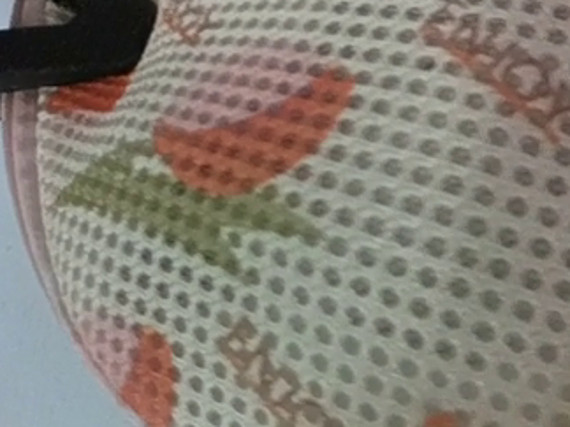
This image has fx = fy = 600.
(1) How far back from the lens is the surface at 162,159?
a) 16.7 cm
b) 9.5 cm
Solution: b)
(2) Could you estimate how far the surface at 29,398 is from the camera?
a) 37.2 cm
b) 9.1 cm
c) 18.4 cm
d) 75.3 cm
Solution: c)
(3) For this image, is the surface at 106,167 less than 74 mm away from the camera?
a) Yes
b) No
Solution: b)
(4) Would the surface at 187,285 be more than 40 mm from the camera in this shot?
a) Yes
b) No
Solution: a)
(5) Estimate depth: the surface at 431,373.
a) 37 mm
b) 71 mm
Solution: b)
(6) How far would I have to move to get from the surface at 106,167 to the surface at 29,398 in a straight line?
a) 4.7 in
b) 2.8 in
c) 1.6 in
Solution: a)
